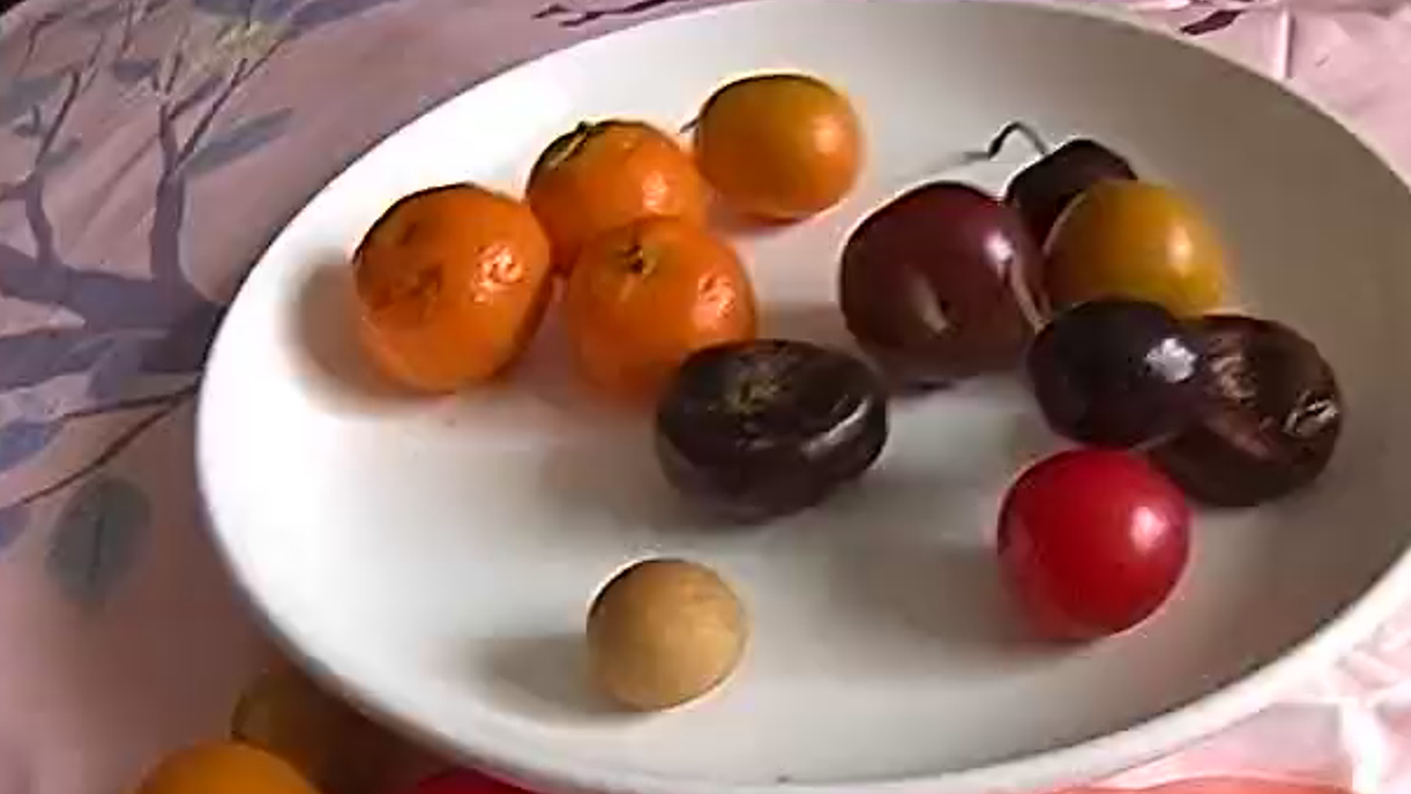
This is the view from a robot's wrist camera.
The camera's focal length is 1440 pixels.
Q1. Give the depth of the red tomato near column 1087, row 517 relative to the camera.
Options: 22 cm | 15 cm
A1. 22 cm

Q2. Who's closer to the camera, the wide white oval plate or the small dull yellow fruit near column 671, row 622?
Options: the wide white oval plate | the small dull yellow fruit
A2. the small dull yellow fruit

Q3. Teleop here, how wide is the red tomato near column 1087, row 517 so I can set the jaws?
Options: 3 cm | 1 cm
A3. 3 cm

Q4. the small dull yellow fruit near column 671, row 622 broader than 5 cm
Options: Yes | No
A4. No

